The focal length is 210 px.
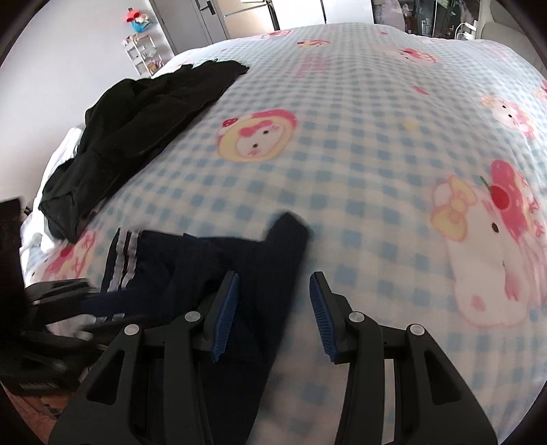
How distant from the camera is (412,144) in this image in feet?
0.594

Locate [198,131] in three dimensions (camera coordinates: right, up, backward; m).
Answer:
(-0.118, 0.146, -0.298)

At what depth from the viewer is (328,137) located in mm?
214

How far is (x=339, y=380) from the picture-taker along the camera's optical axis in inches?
3.74

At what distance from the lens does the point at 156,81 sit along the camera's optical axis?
0.401m

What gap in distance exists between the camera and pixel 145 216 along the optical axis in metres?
0.207

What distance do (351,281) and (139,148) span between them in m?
0.335

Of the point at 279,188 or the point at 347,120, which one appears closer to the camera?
the point at 279,188

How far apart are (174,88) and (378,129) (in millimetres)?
433

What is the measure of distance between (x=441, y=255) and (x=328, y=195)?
10.6 centimetres

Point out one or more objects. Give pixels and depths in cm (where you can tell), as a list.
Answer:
- white shelf [140, 51]
- navy garment [219, 260]: 14.0 cm
- blanket [376, 154]: 18.6 cm
- black garment [144, 130]: 26.4 cm

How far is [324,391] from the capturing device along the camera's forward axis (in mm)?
93

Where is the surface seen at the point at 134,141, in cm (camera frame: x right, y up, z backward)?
(-21.5, 12.6, -25.7)

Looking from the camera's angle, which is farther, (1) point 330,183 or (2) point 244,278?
(1) point 330,183

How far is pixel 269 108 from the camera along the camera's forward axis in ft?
0.928

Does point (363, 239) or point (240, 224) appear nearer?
point (363, 239)

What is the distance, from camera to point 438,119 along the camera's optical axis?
0.193 metres

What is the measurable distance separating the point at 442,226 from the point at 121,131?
41.3 cm
